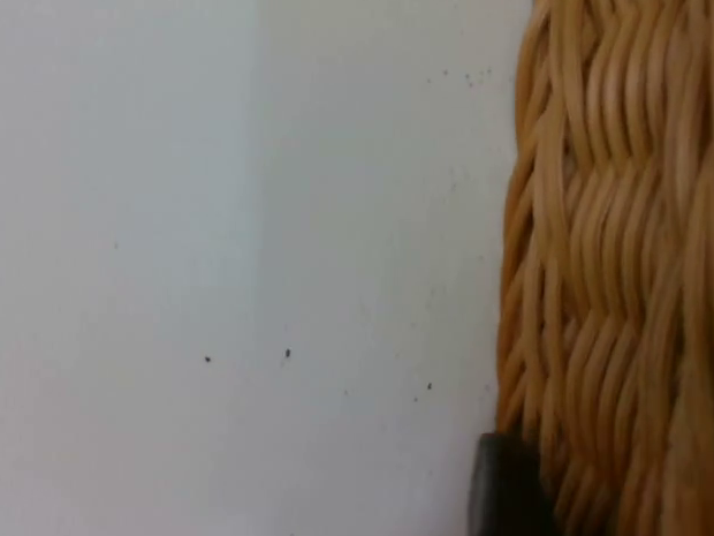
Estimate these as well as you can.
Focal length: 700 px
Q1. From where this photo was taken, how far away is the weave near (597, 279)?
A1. The weave near (597, 279) lies at roughly 121 mm from the camera.

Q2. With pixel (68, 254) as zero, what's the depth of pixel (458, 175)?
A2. Taking pixel (68, 254) as the reference, pixel (458, 175) is farther away by 35 mm.

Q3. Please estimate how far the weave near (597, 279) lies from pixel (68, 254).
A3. A string stretched from the weave near (597, 279) to pixel (68, 254) would measure 85 mm.

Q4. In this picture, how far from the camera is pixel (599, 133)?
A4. Seen from the camera, pixel (599, 133) lies at a depth of 124 mm.

